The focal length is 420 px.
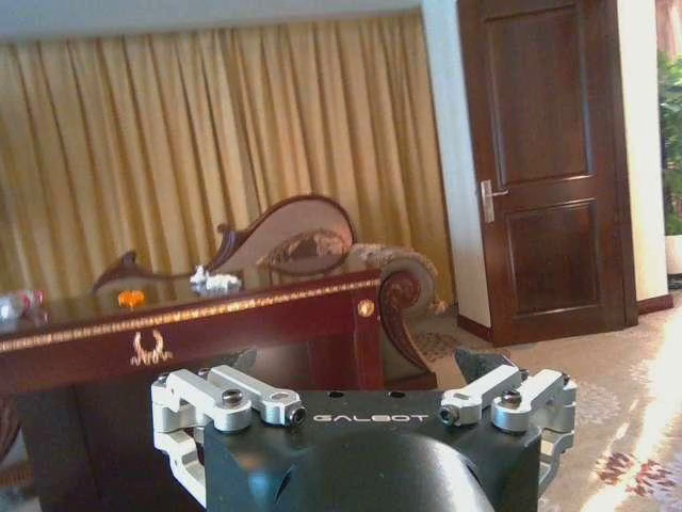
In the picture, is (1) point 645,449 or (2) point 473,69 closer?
(1) point 645,449

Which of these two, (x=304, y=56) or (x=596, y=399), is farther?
(x=304, y=56)

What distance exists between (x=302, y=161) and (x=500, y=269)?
5.274 feet

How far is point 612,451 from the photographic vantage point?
1443 mm

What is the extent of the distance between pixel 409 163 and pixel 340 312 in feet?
8.116

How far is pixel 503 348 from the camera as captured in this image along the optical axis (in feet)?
7.960

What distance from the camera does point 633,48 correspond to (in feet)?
7.840

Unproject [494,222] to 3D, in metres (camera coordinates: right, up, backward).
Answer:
(0.918, 0.207, -2.419)

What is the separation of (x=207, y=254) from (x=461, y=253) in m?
1.799

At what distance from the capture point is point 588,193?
2376mm

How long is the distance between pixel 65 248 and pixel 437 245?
275.0cm

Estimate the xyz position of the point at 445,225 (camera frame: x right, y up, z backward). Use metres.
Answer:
(0.885, 0.263, -3.386)

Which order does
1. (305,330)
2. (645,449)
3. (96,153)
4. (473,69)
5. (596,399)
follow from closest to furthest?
(305,330) → (645,449) → (596,399) → (473,69) → (96,153)

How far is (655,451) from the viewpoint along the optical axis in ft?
4.616

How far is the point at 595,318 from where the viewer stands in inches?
96.76

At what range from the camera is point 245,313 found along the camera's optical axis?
101.8 centimetres

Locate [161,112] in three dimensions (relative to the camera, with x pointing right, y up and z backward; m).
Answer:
(-1.227, 1.018, -2.906)

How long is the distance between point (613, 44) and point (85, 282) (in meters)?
3.611

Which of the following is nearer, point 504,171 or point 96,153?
point 504,171

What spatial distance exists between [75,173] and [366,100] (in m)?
2.141

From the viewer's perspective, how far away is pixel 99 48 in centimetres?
280.4

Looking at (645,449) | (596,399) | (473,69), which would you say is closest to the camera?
(645,449)

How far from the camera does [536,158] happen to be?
2369mm
